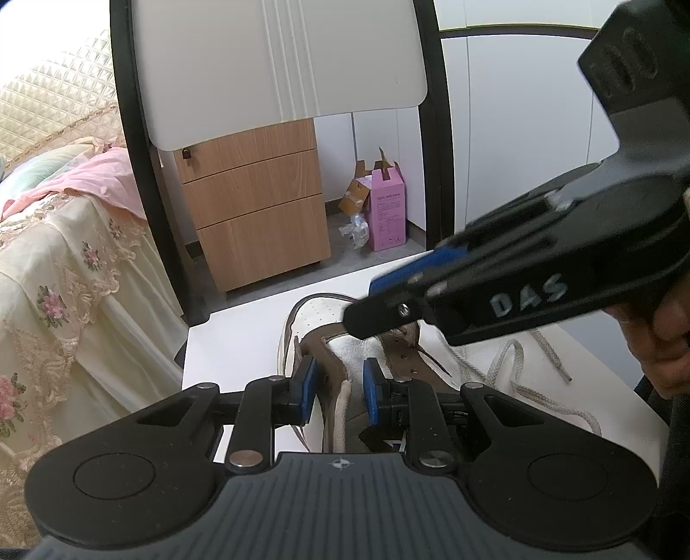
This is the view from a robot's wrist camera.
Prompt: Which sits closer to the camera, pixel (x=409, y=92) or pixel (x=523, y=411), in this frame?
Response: Pixel (x=523, y=411).

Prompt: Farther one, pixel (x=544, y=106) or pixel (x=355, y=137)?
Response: Pixel (x=355, y=137).

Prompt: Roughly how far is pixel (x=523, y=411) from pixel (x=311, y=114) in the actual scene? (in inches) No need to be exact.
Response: 12 inches.

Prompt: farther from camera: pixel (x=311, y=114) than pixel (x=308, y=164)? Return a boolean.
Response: False

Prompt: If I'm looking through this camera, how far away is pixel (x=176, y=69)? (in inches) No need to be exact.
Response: 9 inches.

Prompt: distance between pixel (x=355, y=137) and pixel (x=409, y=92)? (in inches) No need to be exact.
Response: 45 inches.

